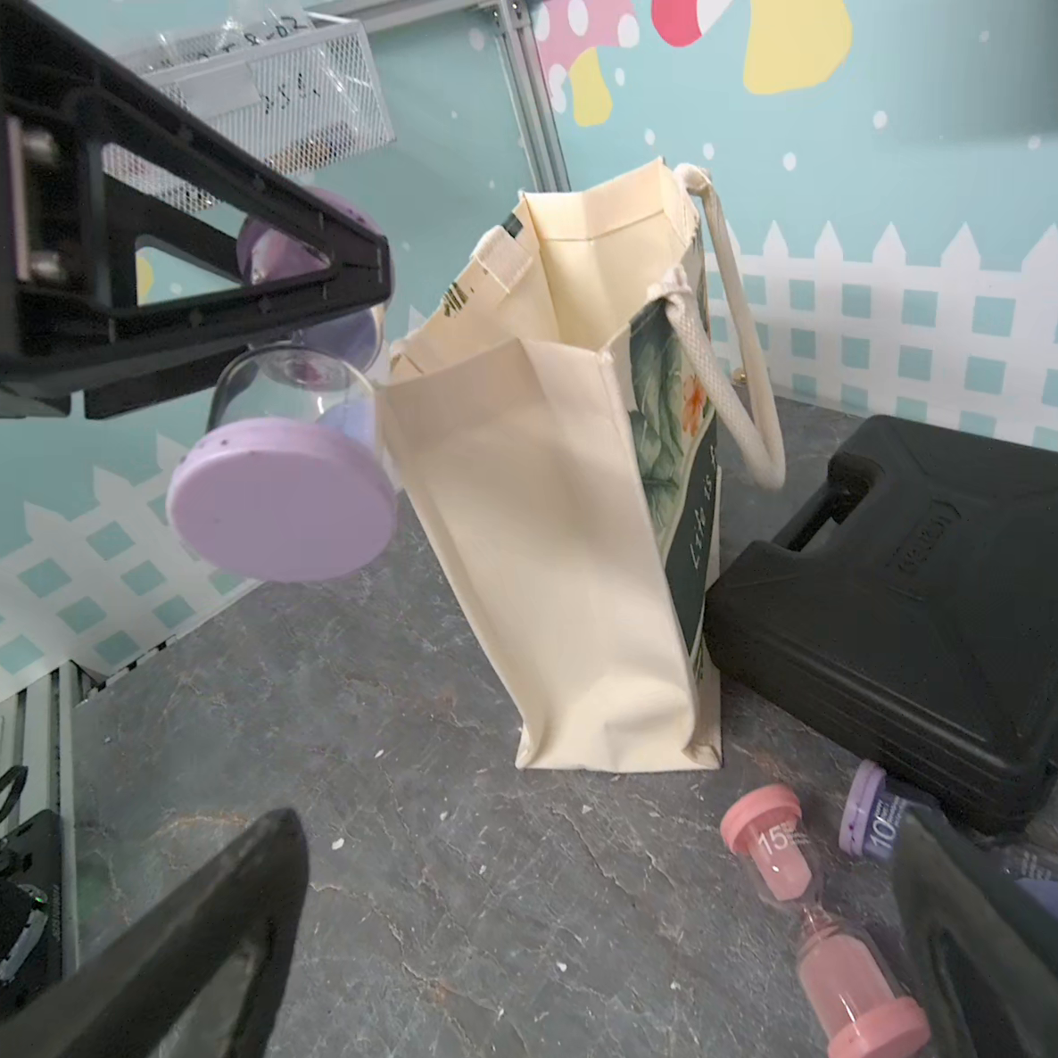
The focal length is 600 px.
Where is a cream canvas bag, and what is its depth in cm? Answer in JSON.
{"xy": [557, 395], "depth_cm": 24.7}
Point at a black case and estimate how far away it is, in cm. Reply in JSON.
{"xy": [932, 633], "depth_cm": 32.0}
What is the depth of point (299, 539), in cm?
13.1
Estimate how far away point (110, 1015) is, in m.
0.061
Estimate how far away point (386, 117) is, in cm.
54.2
